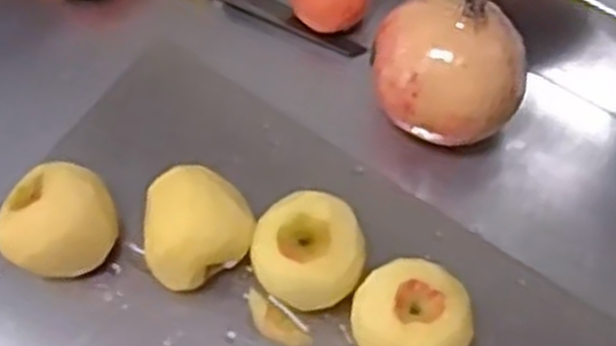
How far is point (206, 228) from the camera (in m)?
0.51
